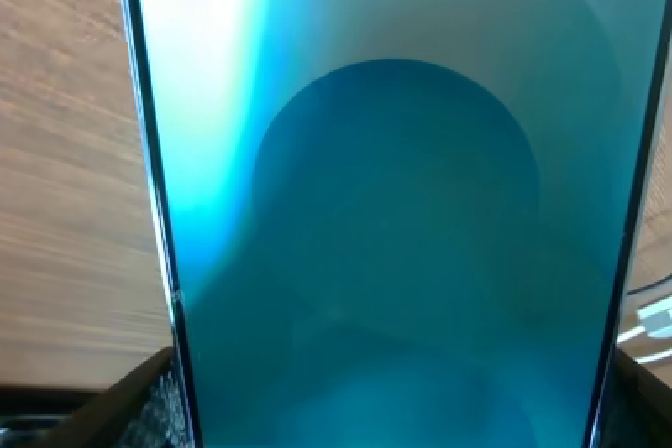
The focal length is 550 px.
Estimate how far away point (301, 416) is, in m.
0.089
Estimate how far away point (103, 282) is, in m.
0.265
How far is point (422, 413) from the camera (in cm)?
8.9
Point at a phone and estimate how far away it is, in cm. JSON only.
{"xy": [402, 32], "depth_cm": 6.9}
